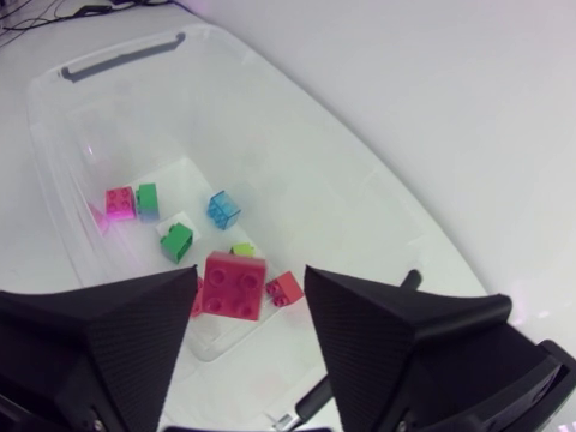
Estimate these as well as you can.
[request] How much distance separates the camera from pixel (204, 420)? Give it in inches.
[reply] I'd say 8.3 in.
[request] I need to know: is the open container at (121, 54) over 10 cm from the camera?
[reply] Yes
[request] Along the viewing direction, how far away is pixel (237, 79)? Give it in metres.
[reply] About 0.219 m from the camera.
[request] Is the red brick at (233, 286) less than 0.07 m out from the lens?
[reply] No
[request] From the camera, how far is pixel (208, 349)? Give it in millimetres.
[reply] Close to 249 mm.
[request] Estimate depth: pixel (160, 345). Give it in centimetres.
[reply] 7.6 cm, roughly.
